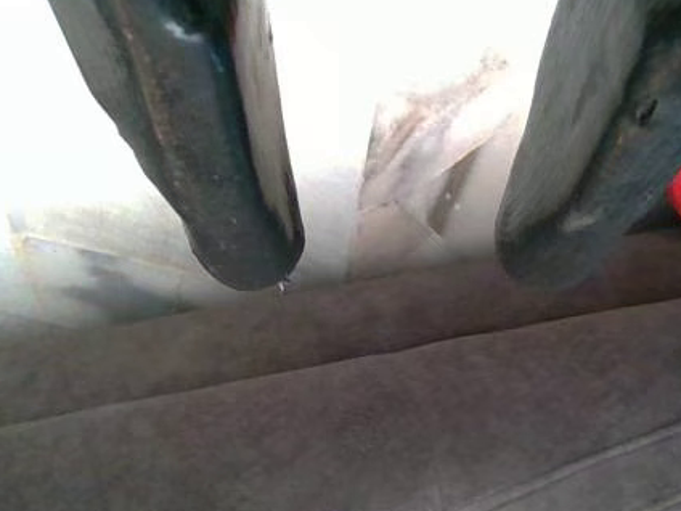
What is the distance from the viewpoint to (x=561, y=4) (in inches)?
3.60

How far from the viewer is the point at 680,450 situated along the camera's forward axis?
1.176ft

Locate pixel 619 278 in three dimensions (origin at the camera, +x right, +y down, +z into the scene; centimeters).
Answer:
(24.3, 2.0, 53.4)

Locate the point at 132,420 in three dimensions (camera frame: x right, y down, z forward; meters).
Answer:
(-0.140, 0.112, 0.433)

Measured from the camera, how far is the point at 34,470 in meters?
0.406

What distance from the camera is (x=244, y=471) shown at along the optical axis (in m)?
0.383

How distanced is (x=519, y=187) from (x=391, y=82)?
0.535 metres

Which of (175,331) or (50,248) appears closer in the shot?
(175,331)

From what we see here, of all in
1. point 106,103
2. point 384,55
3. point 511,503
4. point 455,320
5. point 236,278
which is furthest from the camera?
point 384,55

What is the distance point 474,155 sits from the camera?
2.173 feet

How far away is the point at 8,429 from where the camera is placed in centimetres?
44.9

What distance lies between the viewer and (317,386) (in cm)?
43.7

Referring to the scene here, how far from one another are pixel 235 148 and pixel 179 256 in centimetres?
63.8

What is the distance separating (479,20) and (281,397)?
1.271 ft

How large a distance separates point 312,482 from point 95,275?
41.0 centimetres

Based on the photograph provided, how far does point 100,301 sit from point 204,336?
0.659ft

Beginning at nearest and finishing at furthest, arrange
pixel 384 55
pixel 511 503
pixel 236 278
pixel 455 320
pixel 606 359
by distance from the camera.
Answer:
pixel 236 278, pixel 511 503, pixel 606 359, pixel 455 320, pixel 384 55

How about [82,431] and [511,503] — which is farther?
[82,431]

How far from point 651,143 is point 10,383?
577 millimetres

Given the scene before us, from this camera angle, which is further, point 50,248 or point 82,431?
point 50,248

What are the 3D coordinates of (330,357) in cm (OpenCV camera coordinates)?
(-0.8, 8.1, 49.8)

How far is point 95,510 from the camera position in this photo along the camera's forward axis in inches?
14.74

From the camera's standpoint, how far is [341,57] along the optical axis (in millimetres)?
592
